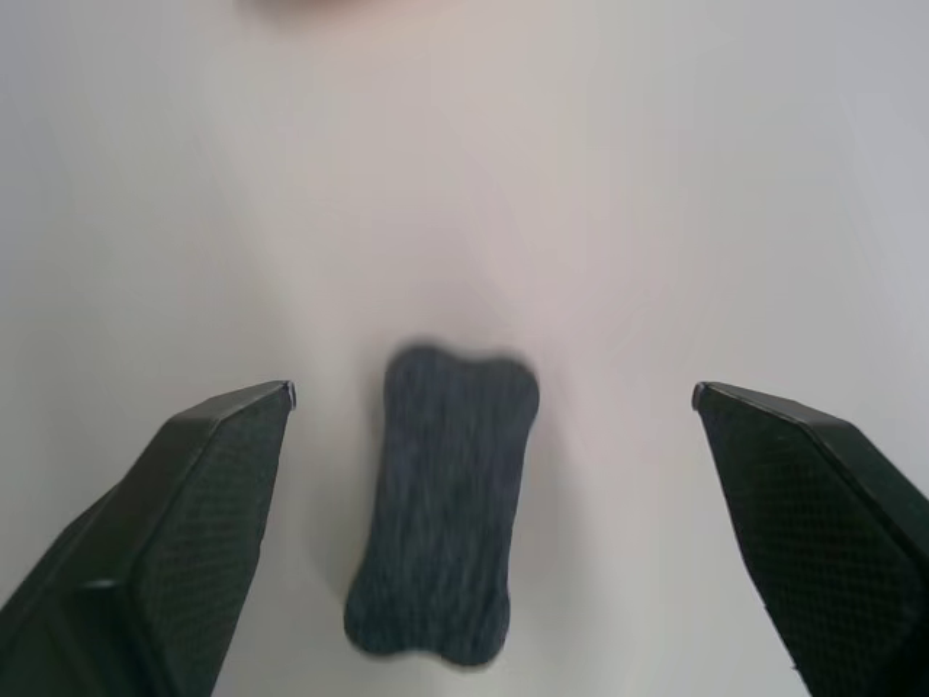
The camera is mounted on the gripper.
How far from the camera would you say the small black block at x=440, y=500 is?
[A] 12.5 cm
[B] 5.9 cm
[A]
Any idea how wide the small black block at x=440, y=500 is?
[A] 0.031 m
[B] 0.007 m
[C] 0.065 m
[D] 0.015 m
[A]
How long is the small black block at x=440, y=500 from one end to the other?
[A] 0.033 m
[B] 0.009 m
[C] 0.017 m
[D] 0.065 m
[D]
